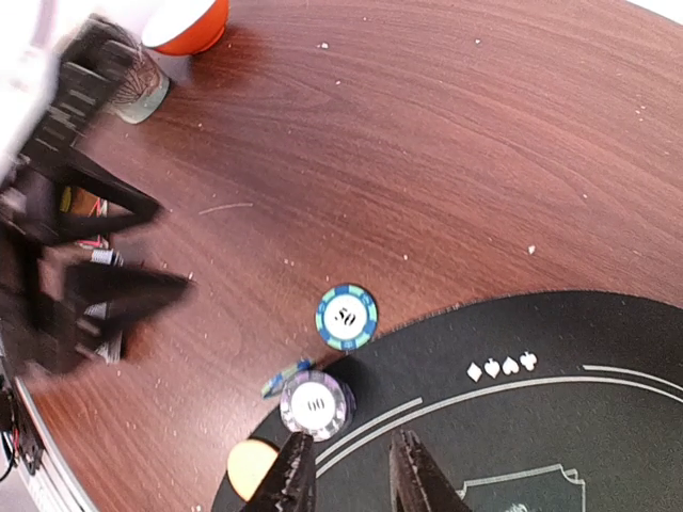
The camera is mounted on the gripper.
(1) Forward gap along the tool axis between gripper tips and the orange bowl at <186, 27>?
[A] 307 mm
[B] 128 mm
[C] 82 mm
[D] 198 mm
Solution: A
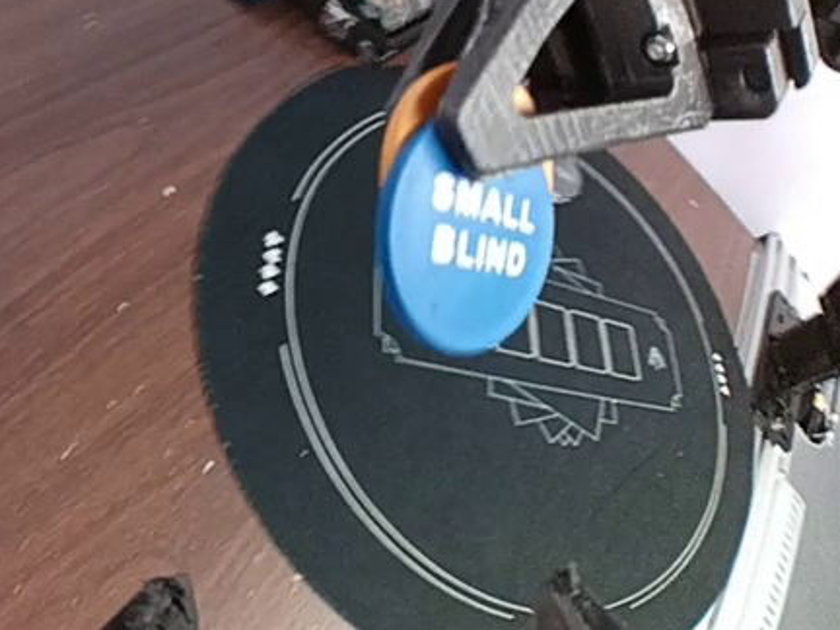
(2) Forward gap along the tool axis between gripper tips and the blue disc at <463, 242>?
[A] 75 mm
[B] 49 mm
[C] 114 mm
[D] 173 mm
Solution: B
